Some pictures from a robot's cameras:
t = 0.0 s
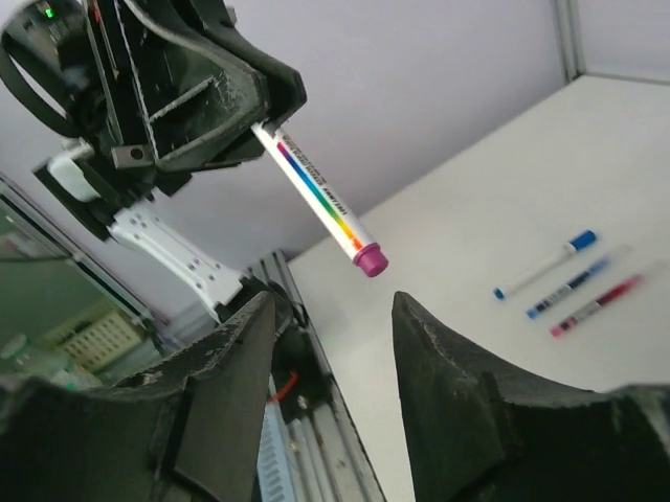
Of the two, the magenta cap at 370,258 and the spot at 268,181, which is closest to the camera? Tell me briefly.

The magenta cap at 370,258, by the look of it.

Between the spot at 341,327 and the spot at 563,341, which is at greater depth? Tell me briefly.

Looks like the spot at 341,327.

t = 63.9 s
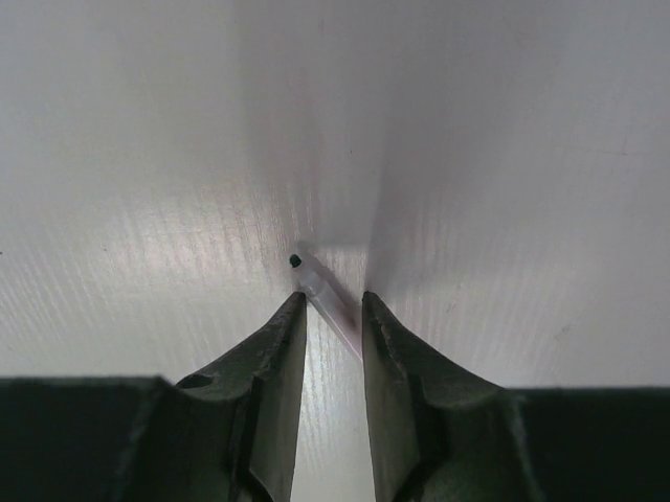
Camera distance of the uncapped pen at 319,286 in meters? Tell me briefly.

0.147 m, roughly.

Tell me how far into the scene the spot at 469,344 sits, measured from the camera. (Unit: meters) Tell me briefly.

Roughly 0.162 m from the viewpoint.

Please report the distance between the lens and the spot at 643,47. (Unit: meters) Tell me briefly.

Roughly 0.102 m from the viewpoint.

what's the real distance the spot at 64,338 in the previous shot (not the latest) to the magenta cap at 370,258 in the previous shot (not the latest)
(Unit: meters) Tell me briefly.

0.883 m

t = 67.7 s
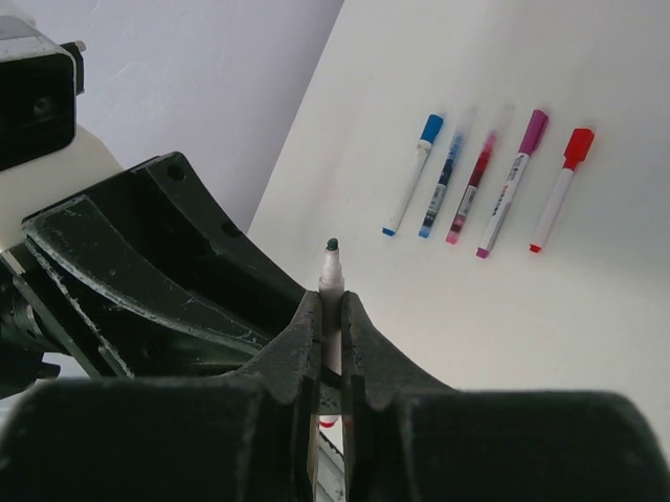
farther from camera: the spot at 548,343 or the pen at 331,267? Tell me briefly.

the spot at 548,343

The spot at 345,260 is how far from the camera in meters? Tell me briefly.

0.512 m.

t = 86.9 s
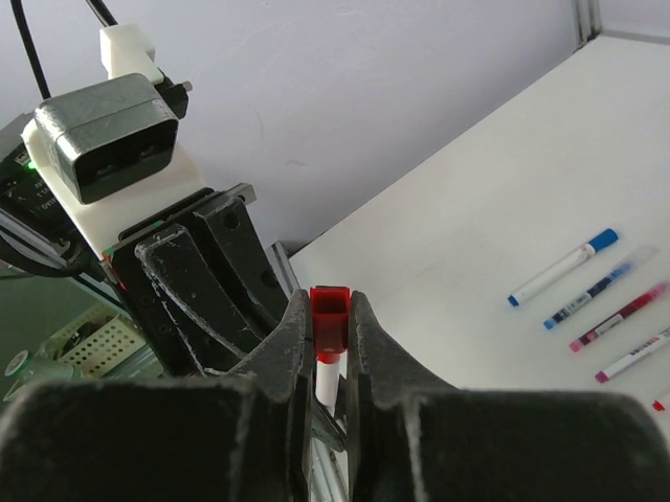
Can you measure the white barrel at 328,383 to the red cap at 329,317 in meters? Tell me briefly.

Roughly 0.056 m in a straight line.

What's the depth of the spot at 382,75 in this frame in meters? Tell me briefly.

Estimated at 0.712 m.

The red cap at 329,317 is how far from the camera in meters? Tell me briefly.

Looks like 0.128 m.

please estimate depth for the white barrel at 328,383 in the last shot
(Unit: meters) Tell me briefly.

That's 0.172 m.

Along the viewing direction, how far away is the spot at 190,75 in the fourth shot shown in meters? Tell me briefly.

The spot at 190,75 in the fourth shot shown sits about 0.619 m away.

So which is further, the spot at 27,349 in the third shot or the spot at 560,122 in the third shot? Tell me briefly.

I'd go with the spot at 560,122 in the third shot.

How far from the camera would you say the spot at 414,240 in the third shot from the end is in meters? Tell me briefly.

Roughly 0.135 m.

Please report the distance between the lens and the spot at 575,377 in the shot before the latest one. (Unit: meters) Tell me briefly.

That's 0.286 m.

